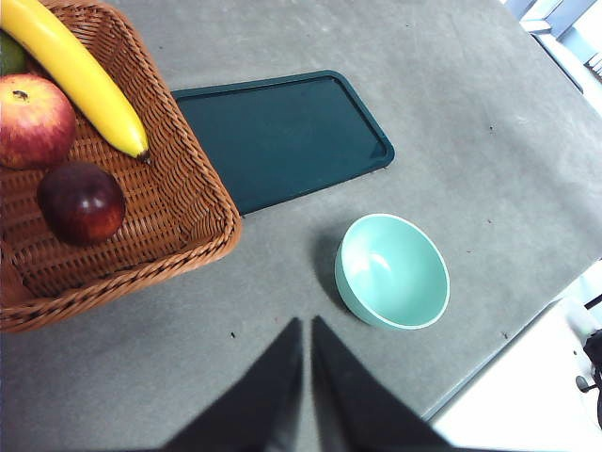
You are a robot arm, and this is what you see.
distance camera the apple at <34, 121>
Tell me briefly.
The camera is separated from the apple at <34, 121> by 0.323 m.
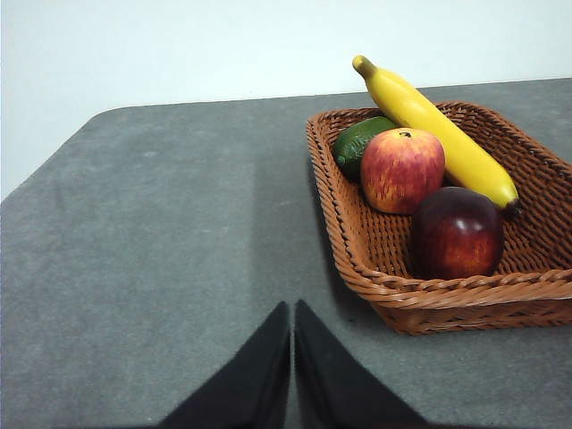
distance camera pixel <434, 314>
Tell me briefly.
The camera is separated from pixel <434, 314> by 0.231 m.
